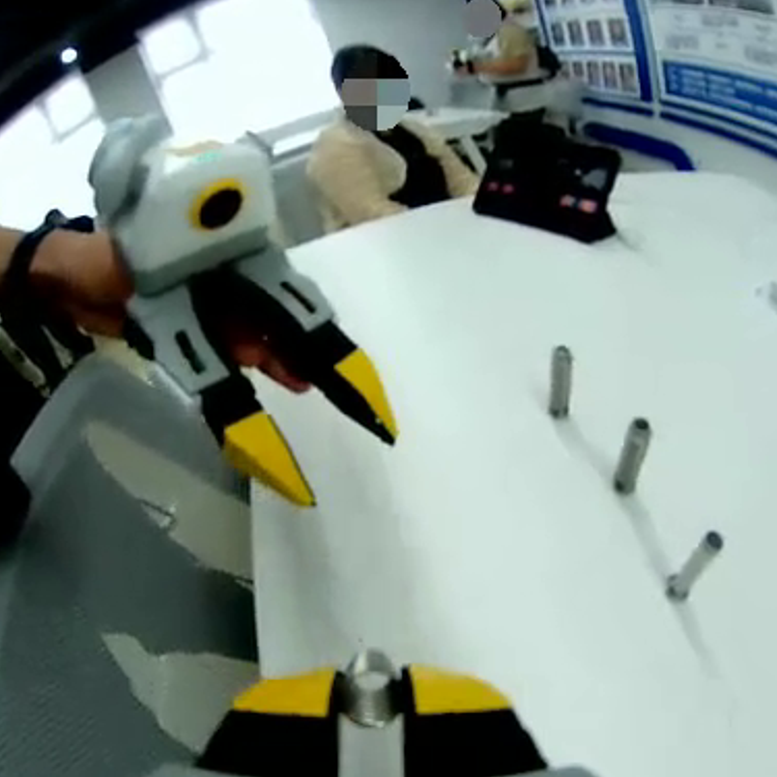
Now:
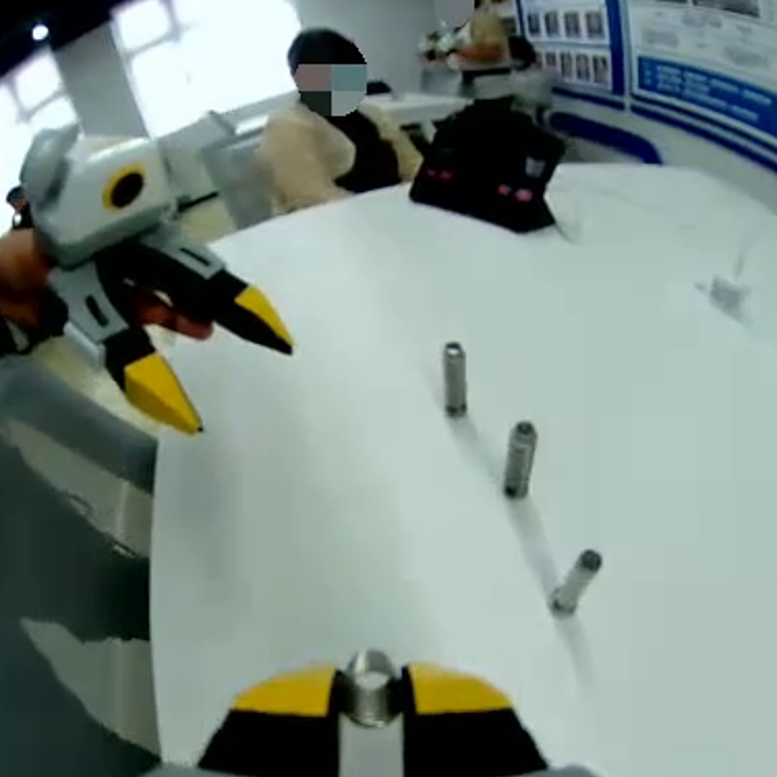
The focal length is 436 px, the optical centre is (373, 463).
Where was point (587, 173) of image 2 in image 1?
[636, 182]
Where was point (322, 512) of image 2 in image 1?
[437, 514]
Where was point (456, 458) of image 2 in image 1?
[564, 457]
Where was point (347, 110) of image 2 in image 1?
[390, 125]
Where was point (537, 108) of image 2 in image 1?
[569, 119]
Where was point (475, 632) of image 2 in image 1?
[599, 623]
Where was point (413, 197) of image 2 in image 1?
[477, 210]
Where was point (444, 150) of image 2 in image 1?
[504, 162]
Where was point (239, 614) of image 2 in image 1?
[357, 619]
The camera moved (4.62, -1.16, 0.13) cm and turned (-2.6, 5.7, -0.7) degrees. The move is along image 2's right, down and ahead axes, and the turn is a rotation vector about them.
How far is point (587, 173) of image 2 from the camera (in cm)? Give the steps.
Match in image 1: (636, 182)
Lens distortion: too large to triangulate
Estimated depth ≈ 62.0 cm
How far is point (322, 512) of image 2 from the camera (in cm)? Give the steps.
Match in image 1: (437, 514)
Lens distortion: small
Corrected for the turn = (437, 514) rotated by (2.6, -5.7, 0.7) degrees = (393, 494)
Disparity in x = 393 − 322 = 71 px
Pixels from centre = 393 − 373 = 20 px
Depth = (focal length × move right − pixels from centre × move ahead) / disparity = (436 × 4.62 − 20 × 0.13) / 71 = (2014.32 − 2.6) / 71 = 2011.72 / 71 = 28.3 cm
